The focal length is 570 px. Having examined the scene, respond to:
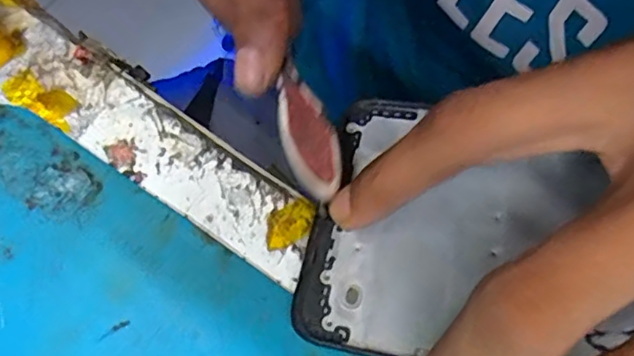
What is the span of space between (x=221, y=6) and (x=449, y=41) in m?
0.202

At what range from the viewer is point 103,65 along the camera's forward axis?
0.569 ft

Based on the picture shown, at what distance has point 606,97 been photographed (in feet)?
0.353

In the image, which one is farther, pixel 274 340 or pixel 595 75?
pixel 274 340

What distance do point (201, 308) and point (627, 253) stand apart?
0.323 ft

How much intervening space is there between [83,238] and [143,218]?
1.6 centimetres

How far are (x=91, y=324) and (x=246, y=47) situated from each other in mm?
81

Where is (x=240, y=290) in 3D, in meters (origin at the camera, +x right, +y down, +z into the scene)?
(-0.020, 0.029, 0.148)

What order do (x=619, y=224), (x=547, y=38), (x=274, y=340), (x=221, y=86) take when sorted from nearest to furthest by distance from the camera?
1. (x=619, y=224)
2. (x=274, y=340)
3. (x=547, y=38)
4. (x=221, y=86)

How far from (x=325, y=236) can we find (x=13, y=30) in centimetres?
11.9

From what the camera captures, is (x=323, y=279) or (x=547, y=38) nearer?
(x=323, y=279)

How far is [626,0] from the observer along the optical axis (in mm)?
255

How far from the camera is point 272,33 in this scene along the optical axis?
0.148 m

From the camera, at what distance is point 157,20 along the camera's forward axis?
135.8cm

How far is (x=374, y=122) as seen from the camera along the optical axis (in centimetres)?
16.7

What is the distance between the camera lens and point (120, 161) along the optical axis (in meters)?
0.161

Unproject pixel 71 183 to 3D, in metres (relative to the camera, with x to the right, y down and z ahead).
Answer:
(-0.068, 0.001, 0.157)

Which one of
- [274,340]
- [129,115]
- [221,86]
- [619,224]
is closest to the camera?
[619,224]

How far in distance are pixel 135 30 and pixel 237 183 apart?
130.2 cm

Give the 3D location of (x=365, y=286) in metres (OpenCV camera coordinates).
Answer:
(0.012, 0.027, 0.143)

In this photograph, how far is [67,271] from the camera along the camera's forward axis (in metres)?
0.147

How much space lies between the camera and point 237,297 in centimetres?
14.7

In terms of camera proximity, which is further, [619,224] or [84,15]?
[84,15]
